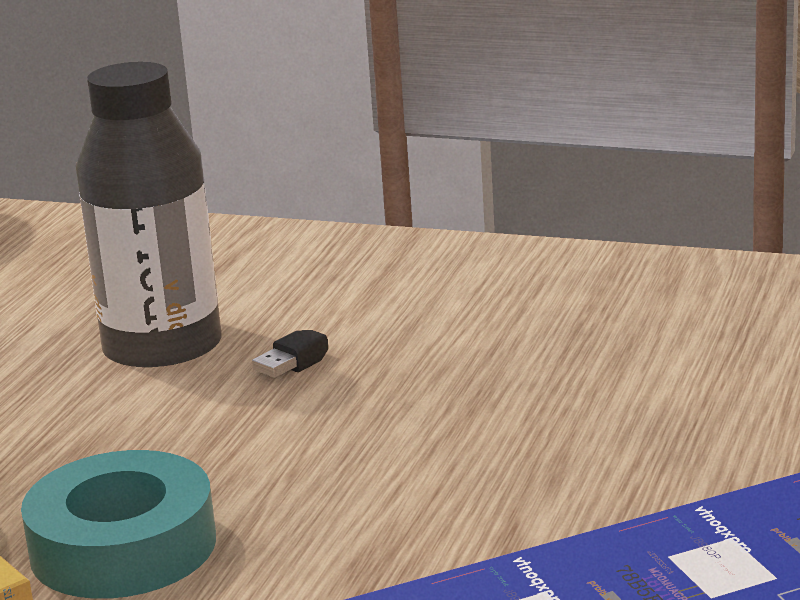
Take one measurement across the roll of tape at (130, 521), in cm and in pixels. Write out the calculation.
True span ~ 5.9 cm
Opposite edges: (26, 539), (212, 508)
Apparent span = sqrt((212 - 26)**2 + (539 - 508)**2) = 189 px
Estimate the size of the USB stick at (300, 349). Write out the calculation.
True span ~ 3.1 cm
Opposite edges: (257, 371), (326, 336)
Apparent span = sqrt((326 - 257)**2 + (371 - 336)**2) = 77 px
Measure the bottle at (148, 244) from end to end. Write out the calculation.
True span ~ 11.6 cm
Opposite edges: (125, 63), (165, 365)
Apparent span = sqrt((165 - 125)**2 + (365 - 63)**2) = 305 px
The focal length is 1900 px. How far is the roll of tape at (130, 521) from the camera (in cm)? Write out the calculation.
Depth = focal length * true span / apparent span = 1900 * 5.9 / 189 = 59.3 cm
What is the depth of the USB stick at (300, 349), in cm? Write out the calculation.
Depth = focal length * true span / apparent span = 1900 * 3.1 / 77 = 76.5 cm
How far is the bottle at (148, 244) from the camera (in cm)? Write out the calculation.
Depth = focal length * true span / apparent span = 1900 * 11.6 / 305 = 72.3 cm
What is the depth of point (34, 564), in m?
0.598
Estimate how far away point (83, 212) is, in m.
0.722
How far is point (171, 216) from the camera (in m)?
0.711
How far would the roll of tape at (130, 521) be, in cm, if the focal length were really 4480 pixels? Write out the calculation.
Depth = focal length * true span / apparent span = 4480 * 5.9 / 189 = 139.9 cm
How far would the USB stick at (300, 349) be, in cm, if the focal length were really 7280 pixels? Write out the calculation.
Depth = focal length * true span / apparent span = 7280 * 3.1 / 77 = 293.1 cm
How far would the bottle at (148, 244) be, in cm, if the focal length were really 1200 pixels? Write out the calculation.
Depth = focal length * true span / apparent span = 1200 * 11.6 / 305 = 45.6 cm
